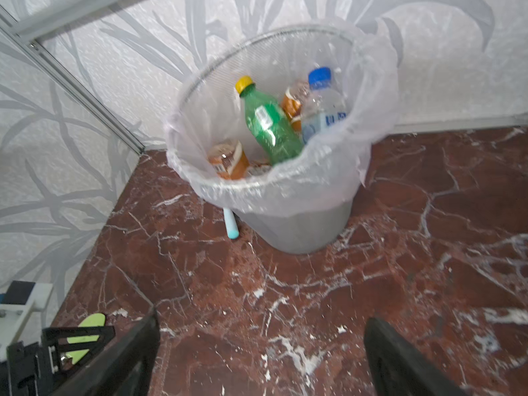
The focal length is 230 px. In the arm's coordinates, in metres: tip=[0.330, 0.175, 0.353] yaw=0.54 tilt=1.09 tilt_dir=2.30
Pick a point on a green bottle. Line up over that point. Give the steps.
Green bottle: at (266, 119)
Where the gripper would land: (329, 349)
Gap right in the picture ≈ -0.024 m
Gap up in the picture ≈ 0.264 m
Picture right, in the arm's axes = (cos(yaw), sin(yaw)) = (cos(0.54), sin(0.54)) = (0.858, 0.514)
Picture up, in the arm's axes = (-sin(yaw), cos(yaw)) = (-0.514, 0.858)
Move = gap right · picture right + gap up · picture up = -0.024 · (0.858, 0.514) + 0.264 · (-0.514, 0.858) = (-0.156, 0.214) m
New position = tip + move = (0.330, 0.175) + (-0.156, 0.214) = (0.174, 0.389) m
Distance to move = √((-0.156)² + 0.214²) = 0.265 m
Lined up already (within 0.02 m)? 0.265 ≥ 0.02, so no
